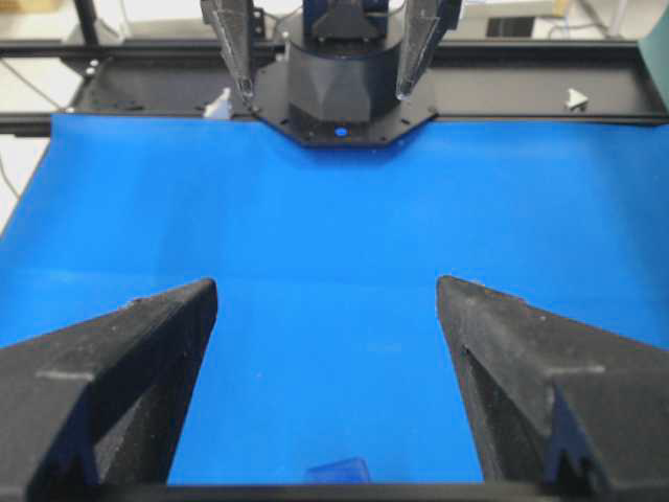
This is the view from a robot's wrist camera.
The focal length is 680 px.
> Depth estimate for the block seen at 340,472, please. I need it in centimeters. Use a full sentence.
Measured from the camera, the block seen at 340,472 is 41.5 centimeters away.
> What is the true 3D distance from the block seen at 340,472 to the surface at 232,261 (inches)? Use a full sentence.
The straight-line distance between the block seen at 340,472 and the surface at 232,261 is 9.3 inches.
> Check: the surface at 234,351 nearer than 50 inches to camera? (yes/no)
Yes
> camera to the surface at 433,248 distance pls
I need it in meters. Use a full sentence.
The surface at 433,248 lies at roughly 0.603 meters from the camera.
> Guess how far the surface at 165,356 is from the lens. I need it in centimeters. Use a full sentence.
The camera sees the surface at 165,356 at a depth of 12.5 centimeters.
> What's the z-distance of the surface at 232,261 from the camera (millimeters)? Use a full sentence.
The distance between the lens and the surface at 232,261 is 592 millimeters.
